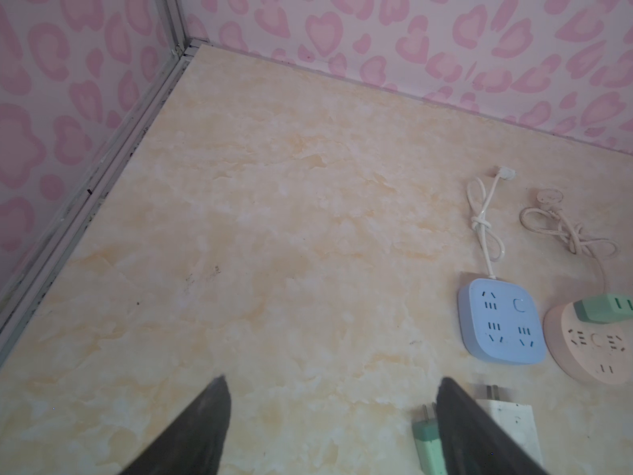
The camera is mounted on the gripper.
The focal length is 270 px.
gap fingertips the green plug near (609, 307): 42 cm.
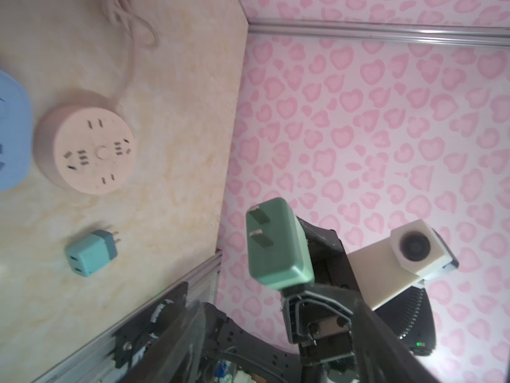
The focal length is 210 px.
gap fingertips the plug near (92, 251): 31 cm.
